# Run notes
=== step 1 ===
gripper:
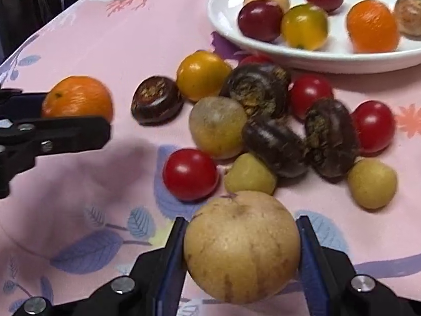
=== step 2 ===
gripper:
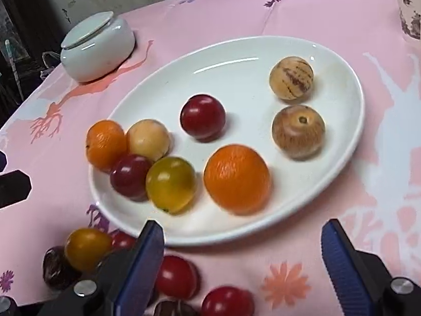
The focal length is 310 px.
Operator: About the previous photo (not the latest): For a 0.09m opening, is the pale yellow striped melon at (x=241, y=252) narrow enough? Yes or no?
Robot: Yes.
